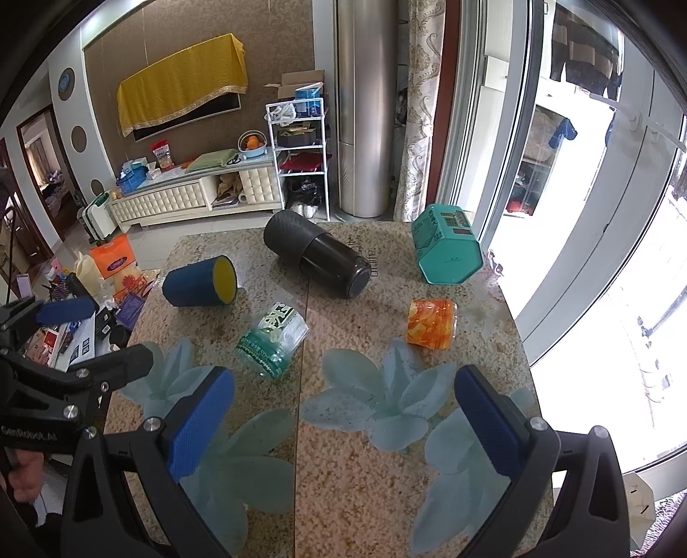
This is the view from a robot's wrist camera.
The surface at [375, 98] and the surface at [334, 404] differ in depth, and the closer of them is the surface at [334, 404].
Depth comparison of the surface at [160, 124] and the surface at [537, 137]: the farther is the surface at [160, 124].
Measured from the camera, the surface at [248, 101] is 1413 millimetres away.
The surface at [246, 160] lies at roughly 1575 millimetres from the camera.
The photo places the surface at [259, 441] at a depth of 267 millimetres.
